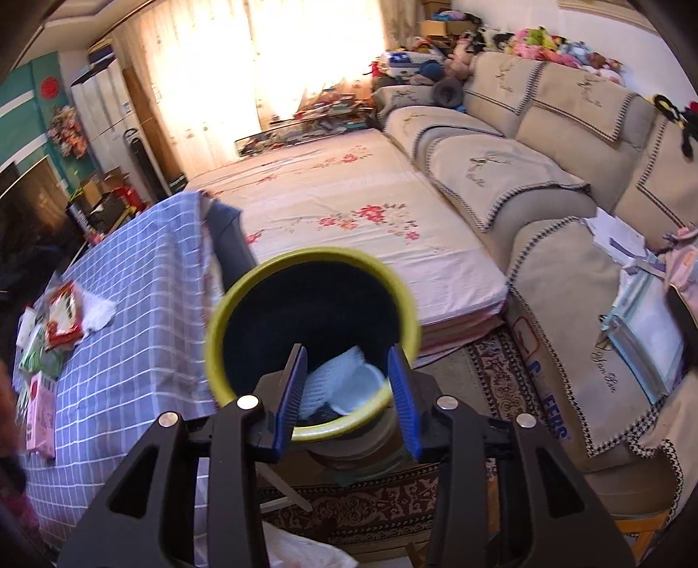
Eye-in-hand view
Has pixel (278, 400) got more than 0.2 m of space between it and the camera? no
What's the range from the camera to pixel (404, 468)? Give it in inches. 26.1 in.
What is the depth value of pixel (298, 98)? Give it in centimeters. It's 209.6 cm away.
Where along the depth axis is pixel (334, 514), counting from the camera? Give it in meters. Its depth is about 0.590 m.
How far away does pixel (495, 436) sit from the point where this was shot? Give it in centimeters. That's 6.2 cm.
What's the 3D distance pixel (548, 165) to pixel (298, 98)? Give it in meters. About 2.255 m.
